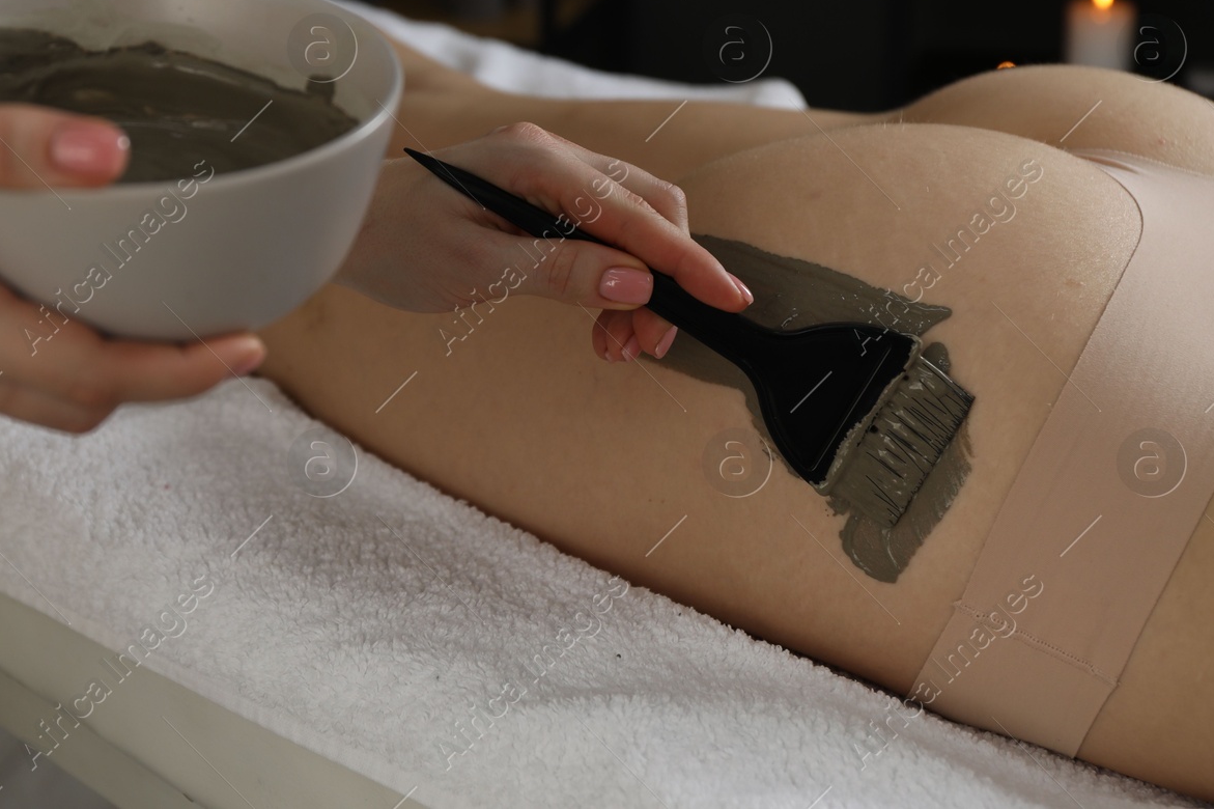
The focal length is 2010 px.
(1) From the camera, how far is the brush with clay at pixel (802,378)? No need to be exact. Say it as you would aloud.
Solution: Sixty-six centimetres.
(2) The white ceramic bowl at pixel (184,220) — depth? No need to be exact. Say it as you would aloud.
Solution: Forty-five centimetres.
